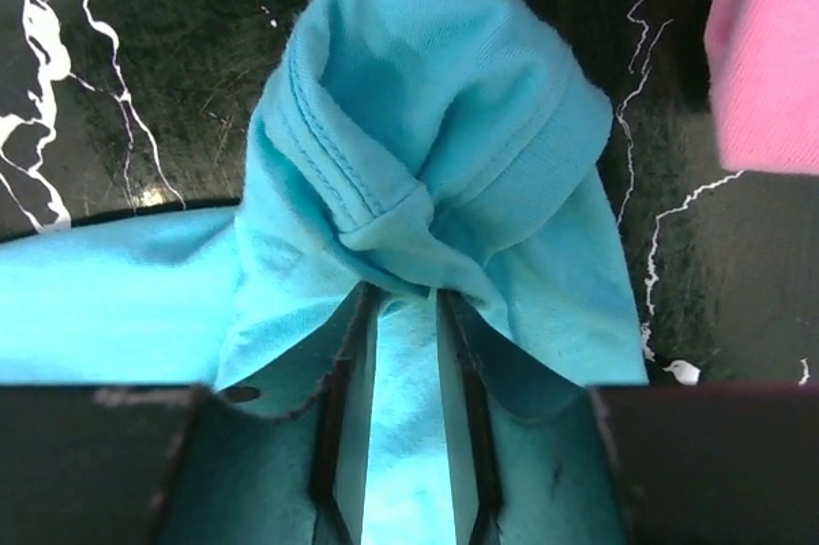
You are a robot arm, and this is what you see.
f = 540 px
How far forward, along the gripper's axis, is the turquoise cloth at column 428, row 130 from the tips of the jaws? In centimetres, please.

1.3

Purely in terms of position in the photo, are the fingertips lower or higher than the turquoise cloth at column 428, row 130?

lower

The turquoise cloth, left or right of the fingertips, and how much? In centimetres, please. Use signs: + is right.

0.6

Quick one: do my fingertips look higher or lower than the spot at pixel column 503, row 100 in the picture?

lower

